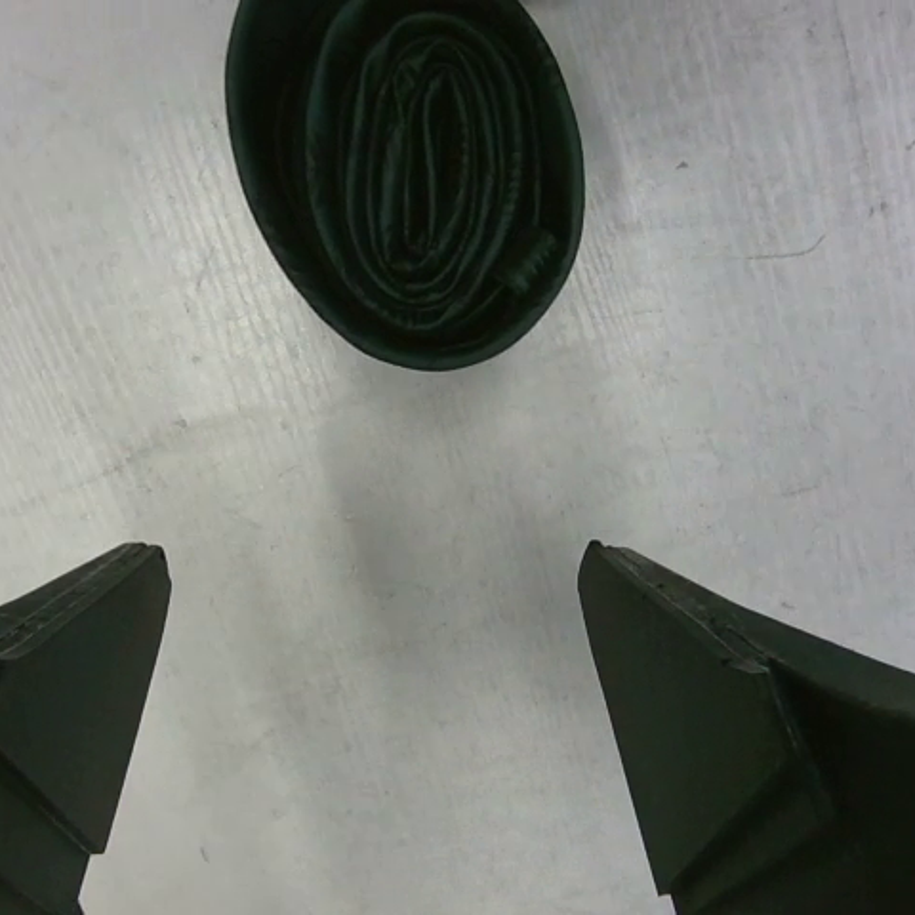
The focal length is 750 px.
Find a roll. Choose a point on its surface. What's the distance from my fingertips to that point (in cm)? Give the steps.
Where the fingertips would meet: pixel (358, 549), depth ≈ 14.9 cm
Roll: pixel (406, 182), depth ≈ 16.9 cm
Forward = object depth − fingertip depth = 16.9 − 14.9 = 2.0 cm
Right of the fingertips ≈ 1.0 cm
Down from the fingertips ≈ -8.0 cm
Distance = √(forward² + right² + down²) = √(2.0² + 1.0² + (-8.0)²) = 8.3 cm
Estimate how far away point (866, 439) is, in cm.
21.3
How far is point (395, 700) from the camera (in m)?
0.248
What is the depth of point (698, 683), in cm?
9.5
